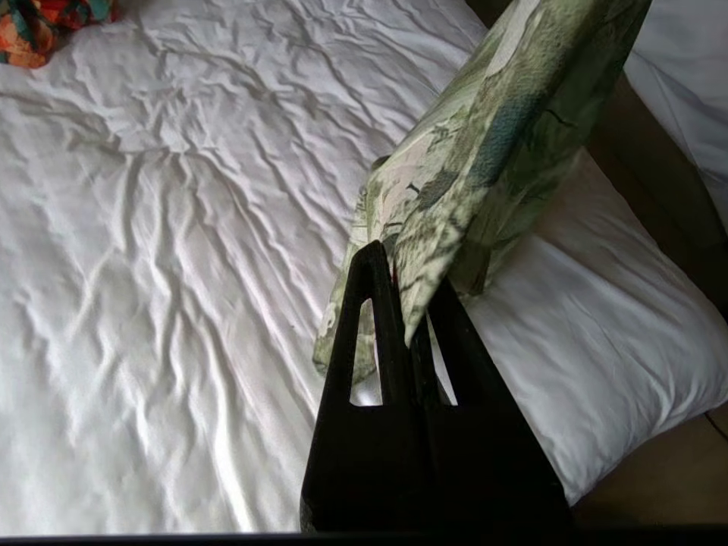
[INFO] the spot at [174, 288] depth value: 0.625 m
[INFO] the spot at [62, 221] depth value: 0.635 m
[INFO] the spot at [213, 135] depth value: 0.733 m
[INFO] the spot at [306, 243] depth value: 0.684 m
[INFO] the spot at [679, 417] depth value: 0.702 m
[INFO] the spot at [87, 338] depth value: 0.579 m
